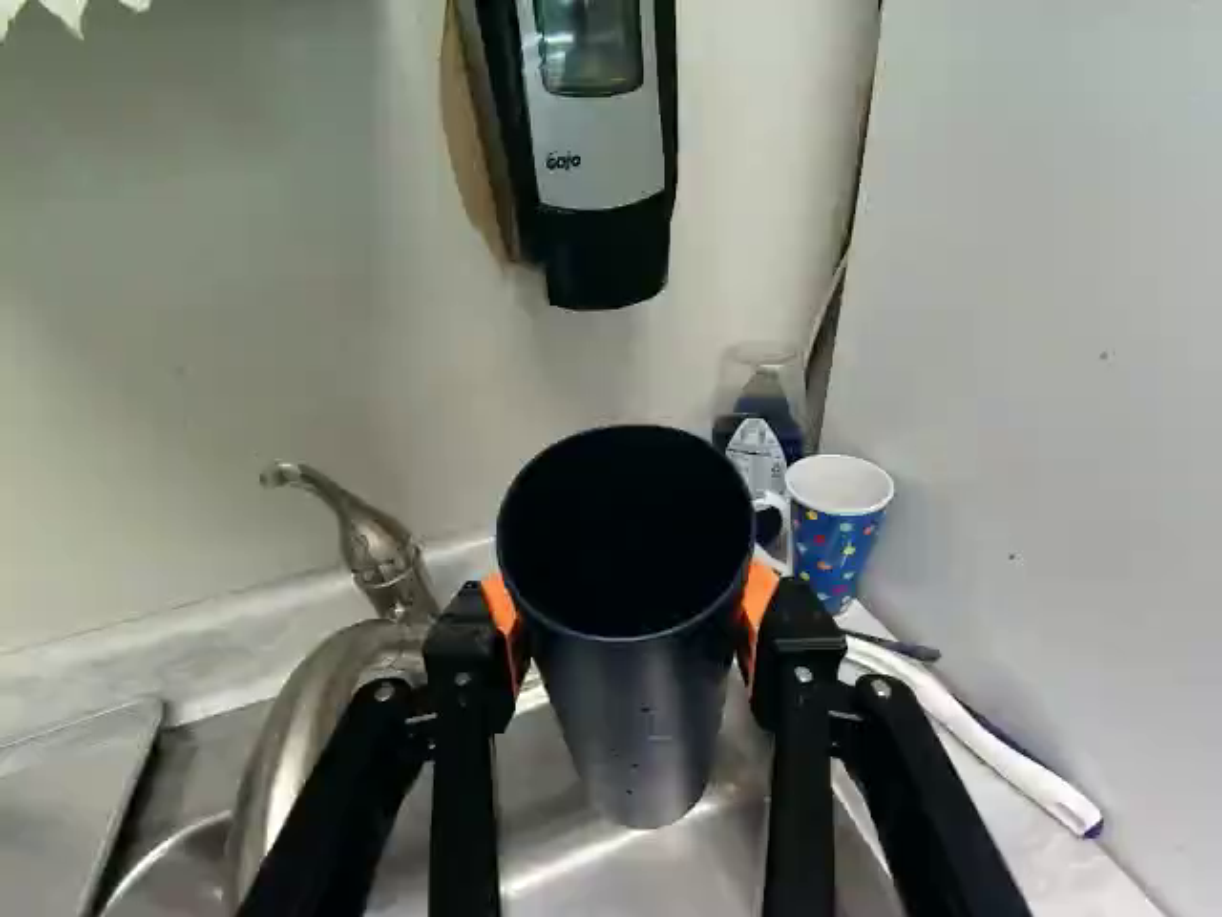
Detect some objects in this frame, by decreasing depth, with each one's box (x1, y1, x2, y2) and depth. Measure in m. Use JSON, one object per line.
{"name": "stainless steel sink", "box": [101, 680, 903, 917], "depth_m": 0.457}
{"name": "dish soap bottle", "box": [712, 344, 810, 546], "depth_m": 0.411}
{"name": "blue paper cup", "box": [756, 455, 894, 615], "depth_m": 0.386}
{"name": "metal faucet", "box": [223, 462, 439, 911], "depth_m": 0.320}
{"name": "white dish brush", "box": [846, 634, 1104, 839], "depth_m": 0.291}
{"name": "soap dispenser", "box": [456, 0, 678, 309], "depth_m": 0.240}

